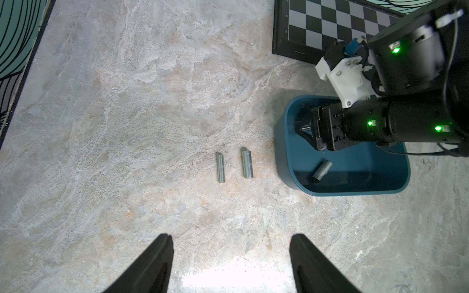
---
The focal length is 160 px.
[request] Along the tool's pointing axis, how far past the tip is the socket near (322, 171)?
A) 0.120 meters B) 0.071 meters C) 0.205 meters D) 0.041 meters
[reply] C) 0.205 meters
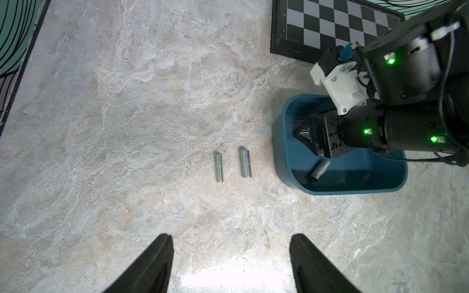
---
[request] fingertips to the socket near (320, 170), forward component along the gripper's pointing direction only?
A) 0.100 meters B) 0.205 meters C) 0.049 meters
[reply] B) 0.205 meters
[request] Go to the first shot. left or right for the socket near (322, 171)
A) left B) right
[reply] B) right
